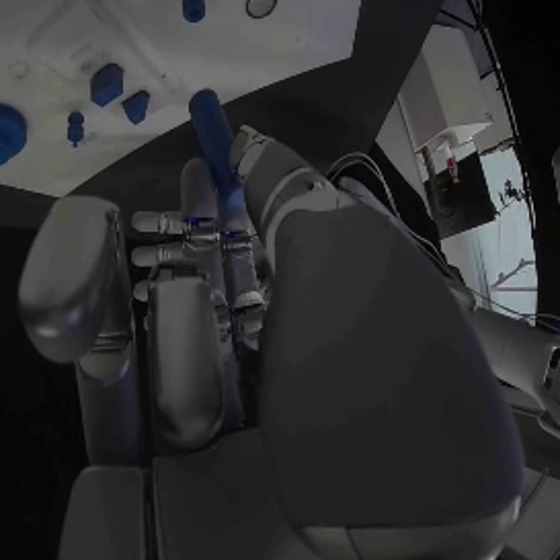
If you stretched a string from point (185, 25) straight to point (450, 161), how long would it be? A rough figure will do.
around 1.69 m
Depth check: which is nearer the camera, point (312, 46) or point (60, 191)?
point (312, 46)
Say the depth of point (107, 3). A rough figure will do.
around 0.11 m
How far apart are point (60, 191) and point (216, 44) in real space, point to point? A rough figure will do.
around 0.25 m
I need to know: is point (450, 161) nearer the camera than point (216, 44) is? (yes/no)
no
